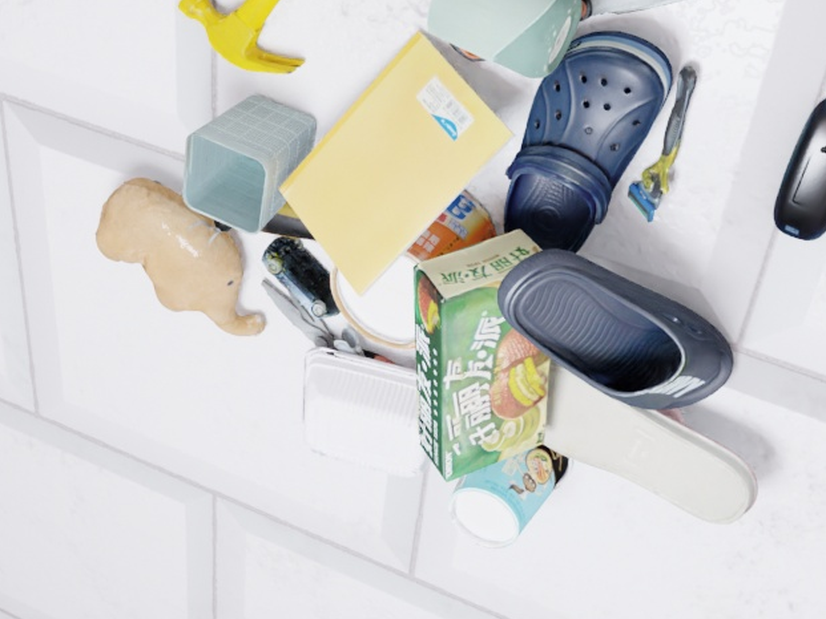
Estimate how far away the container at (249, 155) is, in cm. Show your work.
Endpoints: (272, 99), (212, 219)
Actual span ≈ 13.2 cm
Apparent span = sqrt((272 - 212)^2 + (219 - 99)^2) = 134 px
Focal length ≈ 1220 px
Depth = focal length * actual span / apparent span = 1220 * 13.2 / 134 = 120.2 cm
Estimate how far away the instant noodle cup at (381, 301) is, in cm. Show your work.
Endpoints: (343, 319), (496, 228)
Actual span ≈ 17.4 cm
Apparent span = sqrt((496 - 343)^2 + (319 - 228)^2) = 178 px
Depth = focal length * actual span / apparent span = 1220 * 17.4 / 178 = 119.3 cm
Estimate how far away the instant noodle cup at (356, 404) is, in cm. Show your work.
Endpoints: (363, 356), (363, 467)
Actual span ≈ 12.1 cm
Apparent span = 467 - 356 = 111 px
Depth = focal length * actual span / apparent span = 1220 * 12.1 / 111 = 133.0 cm
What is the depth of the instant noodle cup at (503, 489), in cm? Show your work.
Endpoints: (542, 446), (472, 536)
Actual span ≈ 11.9 cm
Apparent span = sqrt((542 - 472)^2 + (536 - 446)^2) = 114 px
Depth = focal length * actual span / apparent span = 1220 * 11.9 / 114 = 127.4 cm
